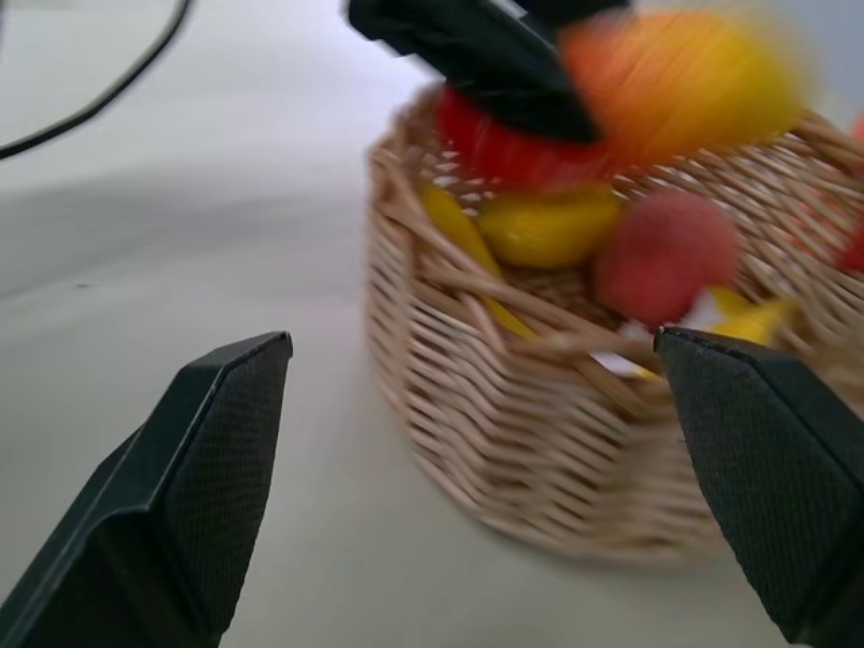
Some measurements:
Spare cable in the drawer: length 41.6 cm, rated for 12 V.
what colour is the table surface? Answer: Off-white, slightly grey
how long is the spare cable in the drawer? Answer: 41.6 cm
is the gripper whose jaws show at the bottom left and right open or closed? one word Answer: Open
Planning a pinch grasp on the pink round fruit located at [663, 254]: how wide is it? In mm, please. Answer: 48
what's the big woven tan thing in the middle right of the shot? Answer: It's a wicker basket.
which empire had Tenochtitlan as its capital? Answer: Tenochtitlan was the capital of the Aztec Empire.
